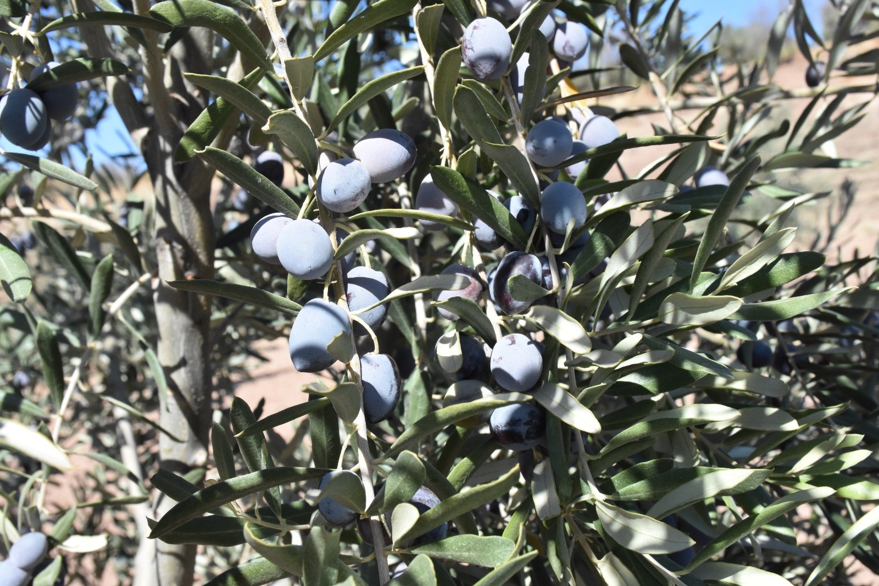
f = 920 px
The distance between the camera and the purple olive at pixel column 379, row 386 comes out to 12.1 inches.
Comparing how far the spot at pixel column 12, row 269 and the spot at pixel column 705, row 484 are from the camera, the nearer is the spot at pixel column 705, row 484.
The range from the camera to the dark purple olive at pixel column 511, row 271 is 13.2 inches.
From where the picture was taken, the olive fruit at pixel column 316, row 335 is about 11.6 inches away.
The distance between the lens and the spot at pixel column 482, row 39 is 13.4 inches.
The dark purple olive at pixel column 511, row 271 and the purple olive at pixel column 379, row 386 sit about 2.6 inches from each other.
